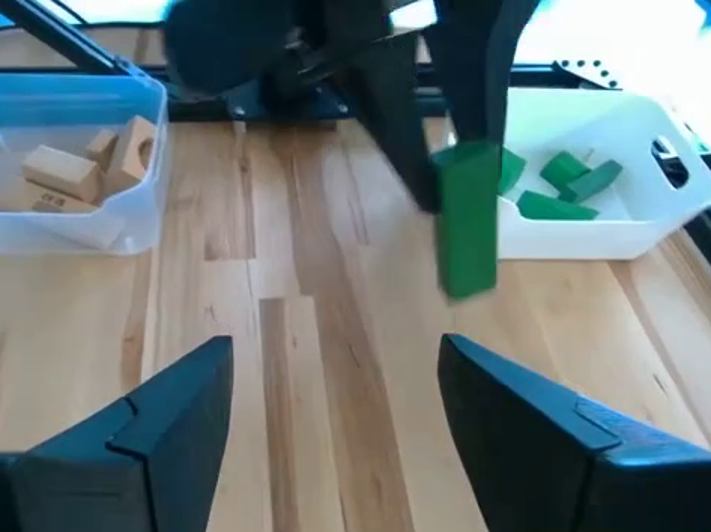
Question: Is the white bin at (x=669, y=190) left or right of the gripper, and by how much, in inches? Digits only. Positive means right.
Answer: 12.3

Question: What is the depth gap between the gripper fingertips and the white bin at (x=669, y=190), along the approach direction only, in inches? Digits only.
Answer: 12.6

